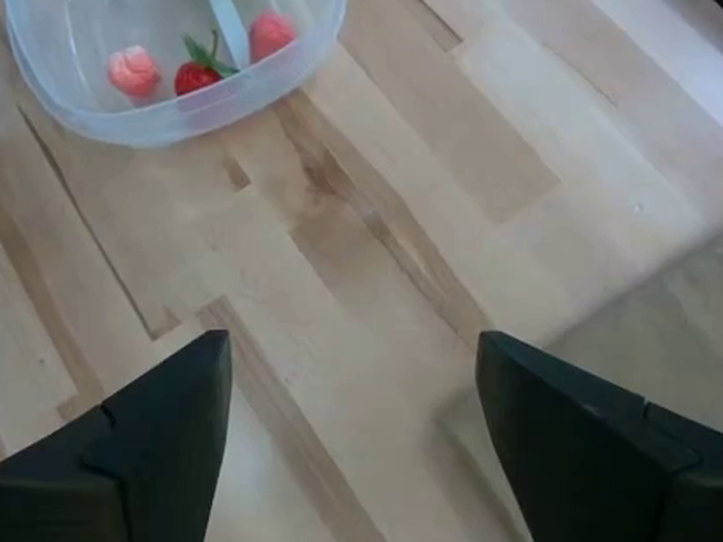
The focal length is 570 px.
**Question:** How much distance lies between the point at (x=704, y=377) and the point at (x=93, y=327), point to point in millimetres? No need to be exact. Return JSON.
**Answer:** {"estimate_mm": 296}

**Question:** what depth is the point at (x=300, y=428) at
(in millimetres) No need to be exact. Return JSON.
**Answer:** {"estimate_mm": 272}

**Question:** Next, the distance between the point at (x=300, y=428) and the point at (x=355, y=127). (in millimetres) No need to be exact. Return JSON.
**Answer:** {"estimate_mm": 163}

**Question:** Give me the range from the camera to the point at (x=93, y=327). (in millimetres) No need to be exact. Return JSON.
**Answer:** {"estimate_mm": 284}

